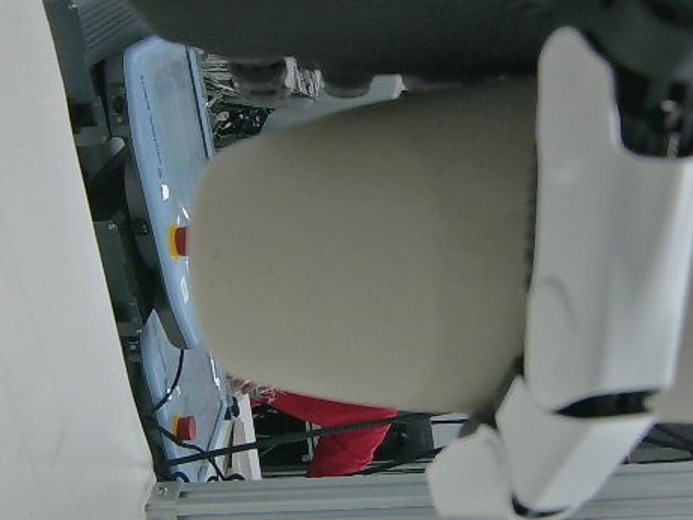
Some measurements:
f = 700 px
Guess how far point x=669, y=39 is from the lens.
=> Approximately 7 cm.
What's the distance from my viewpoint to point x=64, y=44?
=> Approximately 57 cm.
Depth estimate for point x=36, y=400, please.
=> Approximately 42 cm.
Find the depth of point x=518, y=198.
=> Approximately 11 cm.
